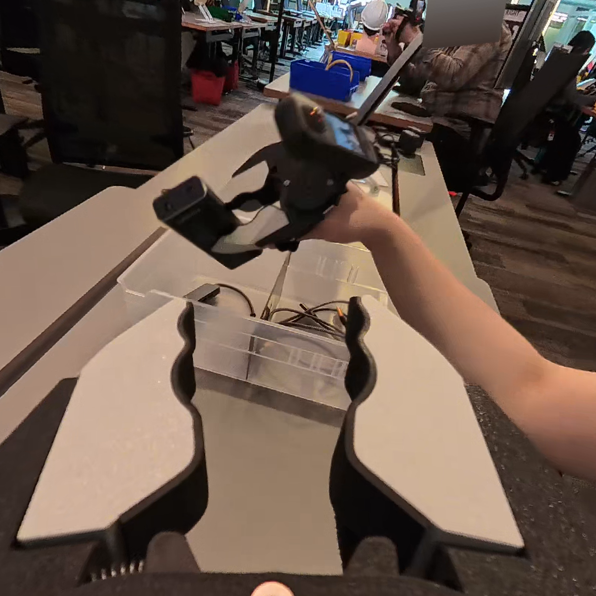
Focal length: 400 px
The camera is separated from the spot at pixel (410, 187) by 128 cm.
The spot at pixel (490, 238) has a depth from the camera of 290 cm.
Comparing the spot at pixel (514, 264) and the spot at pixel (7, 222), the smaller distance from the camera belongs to the spot at pixel (7, 222).
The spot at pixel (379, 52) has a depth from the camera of 356 cm.
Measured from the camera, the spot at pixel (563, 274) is 265 cm away.
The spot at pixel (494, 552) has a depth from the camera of 6 cm.
